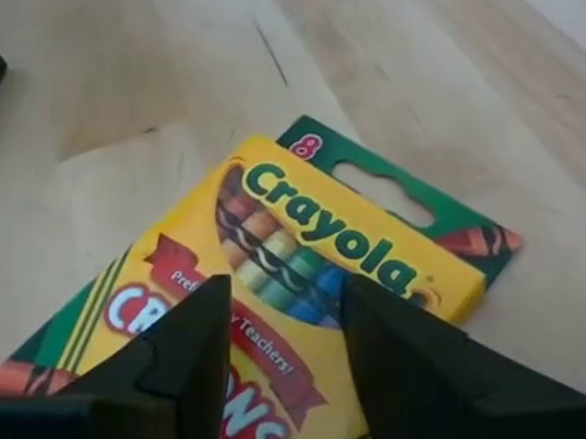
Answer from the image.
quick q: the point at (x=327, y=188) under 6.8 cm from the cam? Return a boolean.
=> False
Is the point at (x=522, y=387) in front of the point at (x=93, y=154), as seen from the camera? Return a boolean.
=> True
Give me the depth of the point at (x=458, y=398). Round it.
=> 6 cm.
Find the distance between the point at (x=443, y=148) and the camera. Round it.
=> 12 cm.
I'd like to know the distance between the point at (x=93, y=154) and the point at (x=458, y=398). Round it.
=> 11 cm.
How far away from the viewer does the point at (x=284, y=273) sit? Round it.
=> 10 cm.
